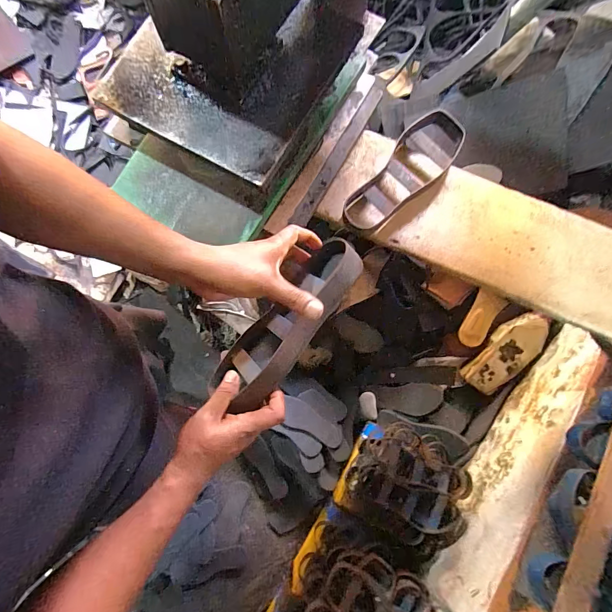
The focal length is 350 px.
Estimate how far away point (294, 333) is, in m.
0.414
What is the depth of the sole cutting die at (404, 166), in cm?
58.8
